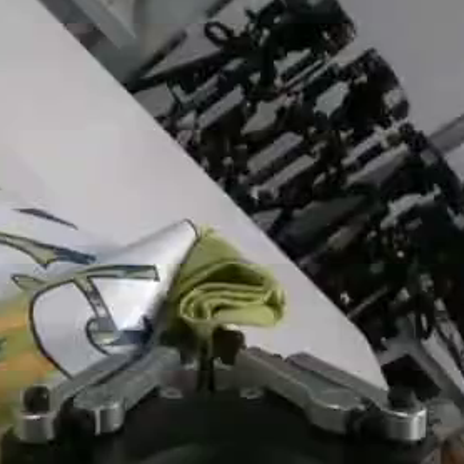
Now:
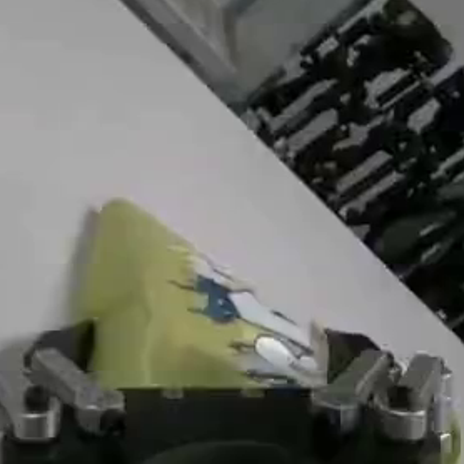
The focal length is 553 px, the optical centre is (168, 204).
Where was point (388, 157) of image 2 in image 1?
[298, 139]
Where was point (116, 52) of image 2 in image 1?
out of view
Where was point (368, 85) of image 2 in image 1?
[276, 65]
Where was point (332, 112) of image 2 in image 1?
[239, 88]
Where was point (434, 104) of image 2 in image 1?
[342, 88]
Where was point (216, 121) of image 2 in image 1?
[72, 66]
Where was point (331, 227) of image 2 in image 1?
[204, 190]
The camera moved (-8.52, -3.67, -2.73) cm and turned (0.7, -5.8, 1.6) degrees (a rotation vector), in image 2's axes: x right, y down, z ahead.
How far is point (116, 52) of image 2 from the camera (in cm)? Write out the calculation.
Same point in image 1: out of view, so can't triangulate
Depth: about 43.8 cm
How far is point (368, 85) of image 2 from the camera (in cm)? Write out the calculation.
Same point in image 1: (276, 65)
Lens distortion: small
Corrected for the turn = (276, 65) rotated by (-0.7, 5.8, -1.6) degrees = (331, 65)
Parallax in x = 331 - 368 = -37 px
Pixels from centre = 331 - 168 = 163 px
Depth = (focal length * move right - pixels from centre * move ahead) / parallax = (553 * (-8.52) - 163 * (-2.73)) / (-37) = (-4711.56 - (-444.99)) / (-37) = -4266.57 / (-37) = 115.3 cm
